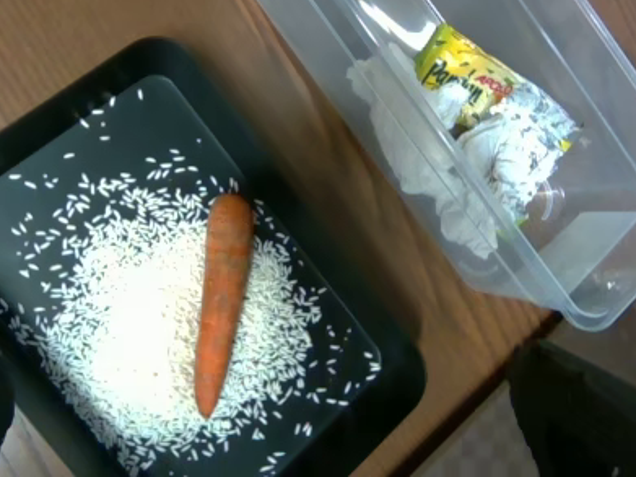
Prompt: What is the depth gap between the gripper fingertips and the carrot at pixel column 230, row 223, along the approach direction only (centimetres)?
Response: 19.8 cm

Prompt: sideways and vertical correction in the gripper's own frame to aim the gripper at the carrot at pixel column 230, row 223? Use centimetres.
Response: Left 1.5 cm / down 8.5 cm

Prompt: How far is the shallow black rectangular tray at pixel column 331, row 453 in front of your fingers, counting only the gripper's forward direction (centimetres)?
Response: 15.1 cm

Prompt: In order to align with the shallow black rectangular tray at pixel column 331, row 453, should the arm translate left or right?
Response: Right

